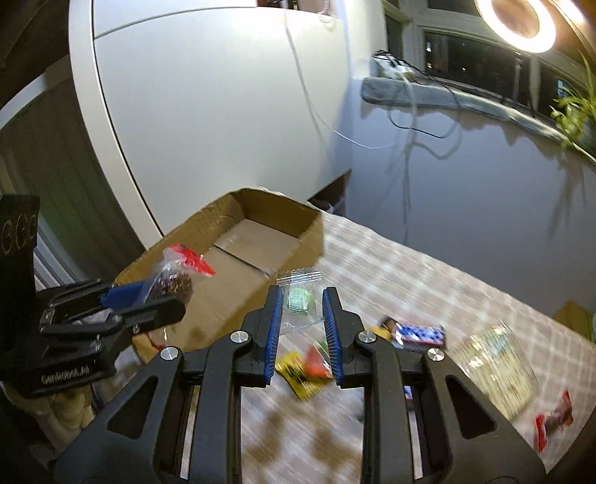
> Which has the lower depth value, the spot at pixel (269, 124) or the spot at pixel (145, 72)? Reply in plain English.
That's the spot at pixel (145, 72).
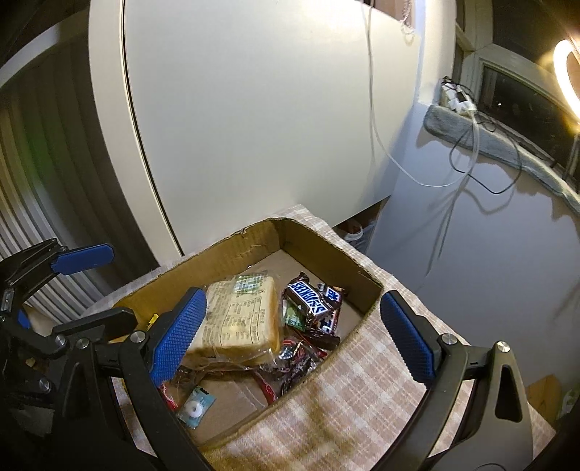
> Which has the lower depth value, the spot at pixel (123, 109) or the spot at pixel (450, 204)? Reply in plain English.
That's the spot at pixel (123, 109).
